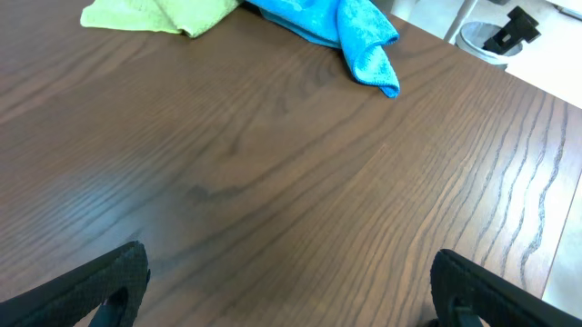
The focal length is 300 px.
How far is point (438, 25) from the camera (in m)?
1.84
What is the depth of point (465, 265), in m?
0.08
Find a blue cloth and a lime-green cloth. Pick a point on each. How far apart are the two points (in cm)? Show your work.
Blue cloth: at (346, 25), depth ≈ 34.5 cm
Lime-green cloth: at (173, 16), depth ≈ 35.7 cm
Offset in the image plane ≈ 21.0 cm
Depth offset = 35.7 − 34.5 = 1.2 cm
Total distance = √(offset in the image plane² + depth offset²) = √(21.0² + 1.2²) = 21.0 cm
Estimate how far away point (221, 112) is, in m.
0.30
